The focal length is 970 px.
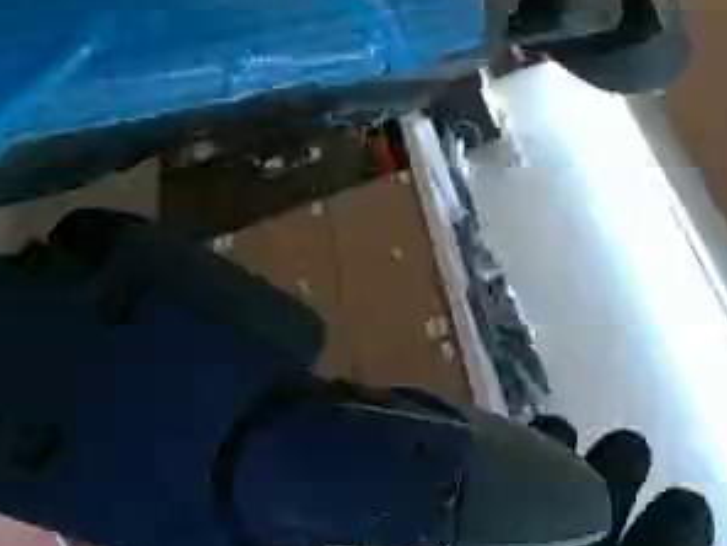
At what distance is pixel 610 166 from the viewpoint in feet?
8.914

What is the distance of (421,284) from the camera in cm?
235.9

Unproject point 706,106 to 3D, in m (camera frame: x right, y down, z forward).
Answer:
(0.901, -0.437, 2.434)

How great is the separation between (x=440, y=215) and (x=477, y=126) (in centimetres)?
64.8

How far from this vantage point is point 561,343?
2409 mm

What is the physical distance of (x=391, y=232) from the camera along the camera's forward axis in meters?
2.498

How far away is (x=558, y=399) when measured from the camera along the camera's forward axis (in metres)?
2.314

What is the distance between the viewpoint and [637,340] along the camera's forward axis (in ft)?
7.652

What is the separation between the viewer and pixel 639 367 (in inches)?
89.89

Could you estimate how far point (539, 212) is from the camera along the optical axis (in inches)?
106.51

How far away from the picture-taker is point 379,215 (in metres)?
2.554

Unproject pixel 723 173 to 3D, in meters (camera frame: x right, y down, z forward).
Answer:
(0.889, -0.246, 2.286)

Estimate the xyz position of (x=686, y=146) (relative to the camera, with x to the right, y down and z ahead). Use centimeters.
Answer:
(82.7, -32.5, 238.1)
